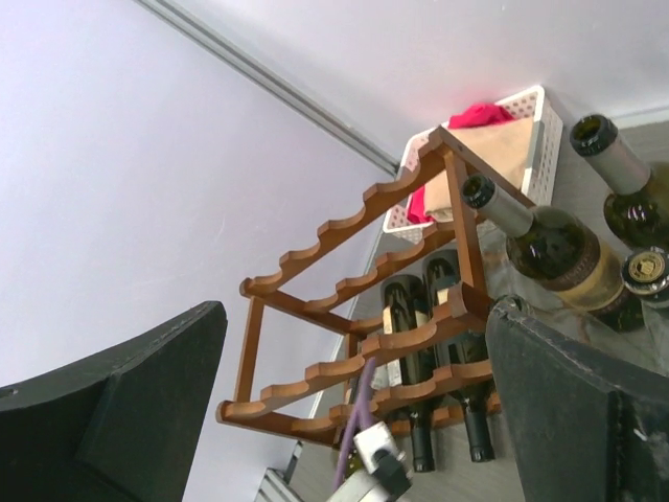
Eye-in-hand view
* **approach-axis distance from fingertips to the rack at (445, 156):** 31.6 centimetres
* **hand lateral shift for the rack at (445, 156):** 9.6 centimetres right
